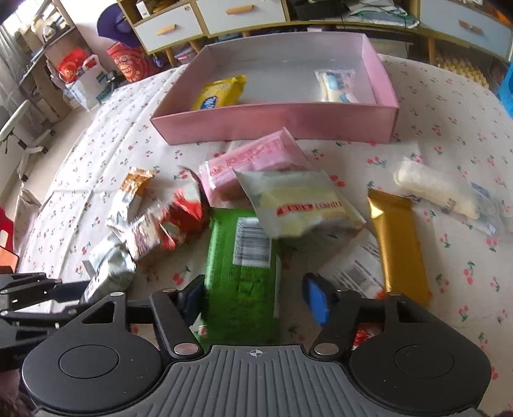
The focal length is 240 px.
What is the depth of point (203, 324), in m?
0.113
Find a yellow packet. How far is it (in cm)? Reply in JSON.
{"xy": [221, 93], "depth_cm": 24.9}
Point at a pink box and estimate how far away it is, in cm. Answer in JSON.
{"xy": [279, 123], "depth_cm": 21.2}
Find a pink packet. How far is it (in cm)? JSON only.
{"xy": [253, 160], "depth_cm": 18.9}
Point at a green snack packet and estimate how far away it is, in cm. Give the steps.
Position in the image: (242, 273)
Endpoints: (204, 277), (277, 278)
Size in the image = √((277 - 204)² + (278 - 277)²) = 73 px
Physical size ≈ 3.8 cm
Depth = focal length × physical size / size in the image = 240 × 3.8 / 73 = 12.5 cm
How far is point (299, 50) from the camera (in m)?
0.292
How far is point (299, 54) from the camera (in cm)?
29.7
